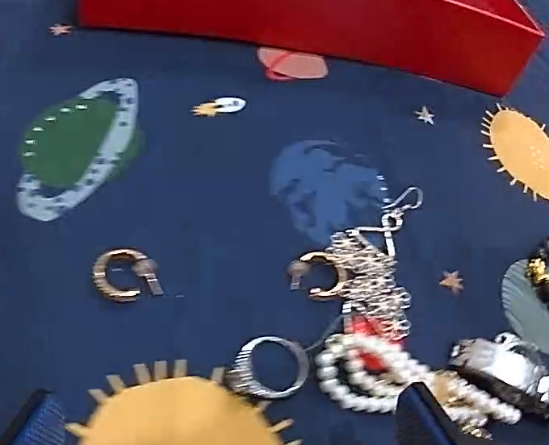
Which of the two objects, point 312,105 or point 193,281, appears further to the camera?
point 312,105

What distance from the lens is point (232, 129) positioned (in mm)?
200

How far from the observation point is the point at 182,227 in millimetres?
167

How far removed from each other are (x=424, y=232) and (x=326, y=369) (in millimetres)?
79

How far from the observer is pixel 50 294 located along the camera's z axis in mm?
140

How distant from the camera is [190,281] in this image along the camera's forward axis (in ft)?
0.511

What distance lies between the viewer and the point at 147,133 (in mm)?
188

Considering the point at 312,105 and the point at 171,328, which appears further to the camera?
the point at 312,105

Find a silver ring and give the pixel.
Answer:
(267, 368)

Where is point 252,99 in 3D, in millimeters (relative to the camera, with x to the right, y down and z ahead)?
(-9, -54, 214)

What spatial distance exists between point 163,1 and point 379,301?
16.3 cm

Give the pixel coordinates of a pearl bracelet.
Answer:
(372, 376)

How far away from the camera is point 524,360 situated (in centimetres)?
15.2

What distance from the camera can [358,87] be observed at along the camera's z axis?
0.782 feet

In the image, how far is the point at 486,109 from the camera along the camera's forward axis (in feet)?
0.856

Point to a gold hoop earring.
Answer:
(122,277)

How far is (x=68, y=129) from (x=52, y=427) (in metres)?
0.120

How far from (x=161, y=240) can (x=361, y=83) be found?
137 millimetres

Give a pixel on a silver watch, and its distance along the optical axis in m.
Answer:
(509, 368), 0.150 m

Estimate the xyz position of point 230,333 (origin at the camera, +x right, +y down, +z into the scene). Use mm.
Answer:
(-13, 34, 149)

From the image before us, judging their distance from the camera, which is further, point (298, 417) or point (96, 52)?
point (96, 52)
